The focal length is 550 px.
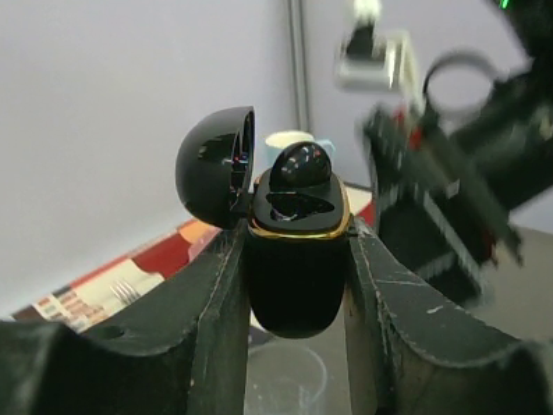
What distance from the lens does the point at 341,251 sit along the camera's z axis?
0.127m

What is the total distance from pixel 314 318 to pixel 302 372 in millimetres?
483

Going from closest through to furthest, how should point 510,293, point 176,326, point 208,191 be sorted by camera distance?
1. point 176,326
2. point 208,191
3. point 510,293

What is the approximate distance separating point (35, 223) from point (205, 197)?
701 mm

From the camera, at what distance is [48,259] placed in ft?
2.558

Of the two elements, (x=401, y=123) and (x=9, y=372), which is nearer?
(x=9, y=372)

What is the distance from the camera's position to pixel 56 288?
2.543 ft

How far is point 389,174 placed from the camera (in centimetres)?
25.2

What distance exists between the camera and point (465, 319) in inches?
3.23

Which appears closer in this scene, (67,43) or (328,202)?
(328,202)

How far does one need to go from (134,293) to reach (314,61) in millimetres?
565

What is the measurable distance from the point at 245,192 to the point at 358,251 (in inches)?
1.22

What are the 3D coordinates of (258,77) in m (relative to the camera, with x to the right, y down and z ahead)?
(-0.033, -0.244, 1.006)

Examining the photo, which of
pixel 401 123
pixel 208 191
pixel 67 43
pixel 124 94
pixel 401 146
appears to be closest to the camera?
pixel 208 191

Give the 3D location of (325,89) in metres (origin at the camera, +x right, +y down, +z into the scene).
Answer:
(0.096, -0.232, 1.055)

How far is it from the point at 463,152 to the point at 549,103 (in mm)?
48

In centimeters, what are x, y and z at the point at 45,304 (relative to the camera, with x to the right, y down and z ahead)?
(-30.4, 12.6, 73.5)

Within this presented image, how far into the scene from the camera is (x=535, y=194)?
276mm

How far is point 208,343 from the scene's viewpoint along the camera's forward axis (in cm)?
7.7

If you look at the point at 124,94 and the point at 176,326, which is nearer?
the point at 176,326

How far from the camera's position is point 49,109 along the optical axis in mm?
728

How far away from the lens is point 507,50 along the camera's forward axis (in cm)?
78.3

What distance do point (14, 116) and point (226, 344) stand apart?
2.296 ft
